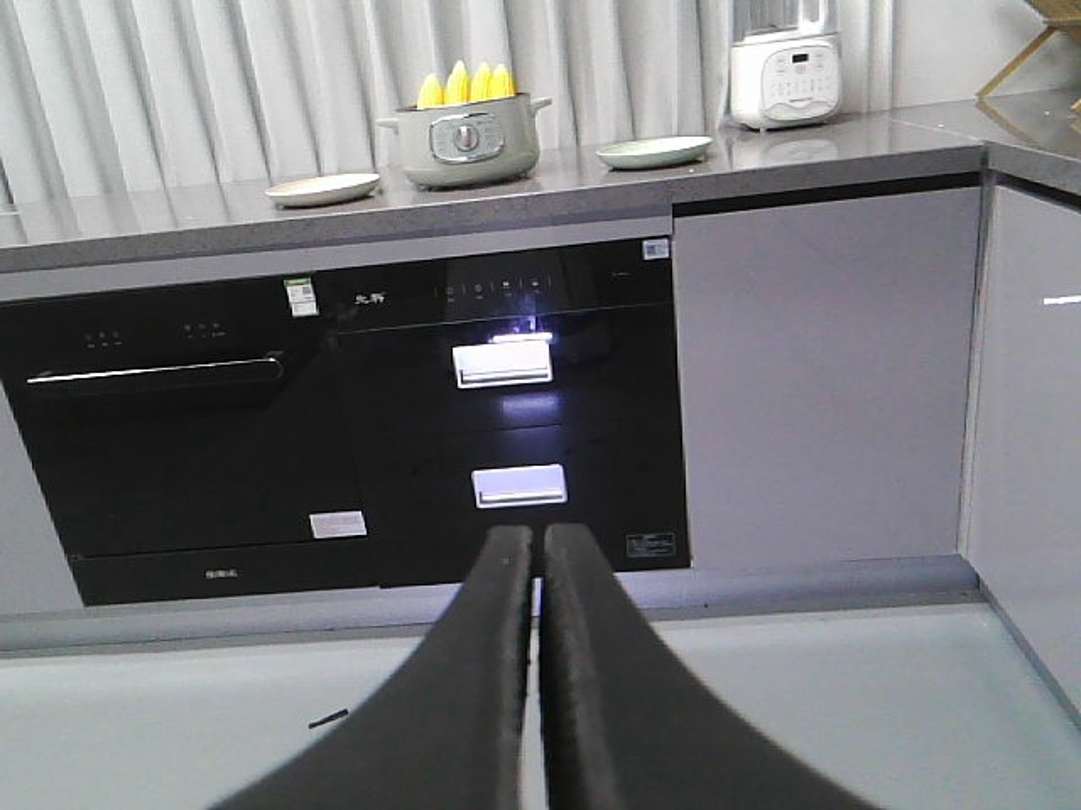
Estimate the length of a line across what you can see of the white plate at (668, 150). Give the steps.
Physical size ~ 17.2 cm
Edge pixels: (602, 159), (708, 146)
Size in the image = sqrt((708 - 602)**2 + (159 - 146)**2) = 107 px
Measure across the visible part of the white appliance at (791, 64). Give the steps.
Physical size ~ 20.4 cm
Edge pixels: (732, 64), (840, 64)
Size in the image = 840 - 732 = 108 px
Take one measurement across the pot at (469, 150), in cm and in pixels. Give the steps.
Physical size ~ 12.3 cm
Edge pixels: (463, 103), (473, 182)
Size in the image = sqrt((473 - 463)**2 + (182 - 103)**2) = 80 px
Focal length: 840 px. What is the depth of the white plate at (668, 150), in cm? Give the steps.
Distance = focal length * physical size / size in the image = 840 * 17.2 / 107 = 135.0 cm
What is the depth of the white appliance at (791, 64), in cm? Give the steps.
Distance = focal length * physical size / size in the image = 840 * 20.4 / 108 = 158.7 cm
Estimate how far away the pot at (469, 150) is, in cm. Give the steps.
Distance = focal length * physical size / size in the image = 840 * 12.3 / 80 = 129.2 cm
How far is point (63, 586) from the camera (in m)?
1.62
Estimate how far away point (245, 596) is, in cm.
161.6
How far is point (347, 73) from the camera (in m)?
1.85
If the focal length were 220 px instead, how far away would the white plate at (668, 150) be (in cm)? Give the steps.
Distance = focal length * physical size / size in the image = 220 * 17.2 / 107 = 35.4 cm
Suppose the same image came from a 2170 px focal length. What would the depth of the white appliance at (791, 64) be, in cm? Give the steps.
Distance = focal length * physical size / size in the image = 2170 * 20.4 / 108 = 409.9 cm
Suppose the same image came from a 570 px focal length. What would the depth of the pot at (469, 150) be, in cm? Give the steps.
Distance = focal length * physical size / size in the image = 570 * 12.3 / 80 = 87.6 cm
